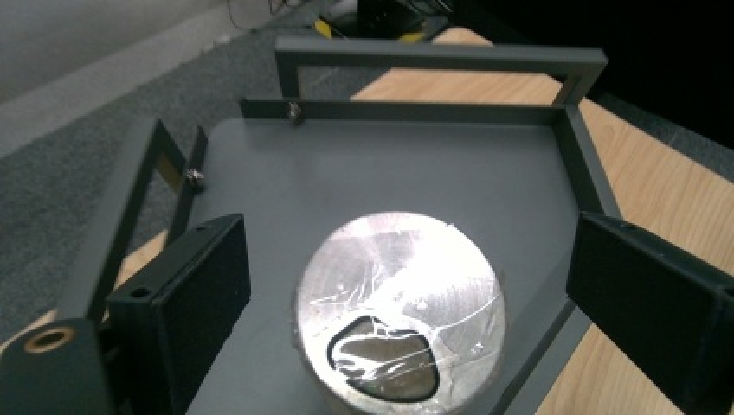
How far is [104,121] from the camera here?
58.31 inches

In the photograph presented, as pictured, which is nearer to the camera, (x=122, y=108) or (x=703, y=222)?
(x=703, y=222)

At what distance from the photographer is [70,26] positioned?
1433 mm

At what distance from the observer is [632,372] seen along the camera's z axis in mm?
381

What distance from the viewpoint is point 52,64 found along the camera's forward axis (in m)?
1.46

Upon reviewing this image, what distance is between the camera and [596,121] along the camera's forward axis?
0.56 m

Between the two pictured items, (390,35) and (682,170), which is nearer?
(682,170)

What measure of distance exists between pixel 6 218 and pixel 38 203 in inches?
3.85

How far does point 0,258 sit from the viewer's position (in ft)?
3.83

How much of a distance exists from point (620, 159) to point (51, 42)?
1.88 m

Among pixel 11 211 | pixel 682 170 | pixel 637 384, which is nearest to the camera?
pixel 637 384

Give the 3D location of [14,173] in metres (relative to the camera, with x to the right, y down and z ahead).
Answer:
(-1.256, -0.122, 1.330)

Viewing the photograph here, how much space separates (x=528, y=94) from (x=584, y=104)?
0.09 meters

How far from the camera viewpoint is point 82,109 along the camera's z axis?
59.73 inches

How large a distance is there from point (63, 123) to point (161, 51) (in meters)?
0.51

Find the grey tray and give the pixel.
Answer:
(362, 173)

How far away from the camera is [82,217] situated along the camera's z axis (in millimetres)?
1262

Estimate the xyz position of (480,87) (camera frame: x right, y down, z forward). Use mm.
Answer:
(175, -187, 581)
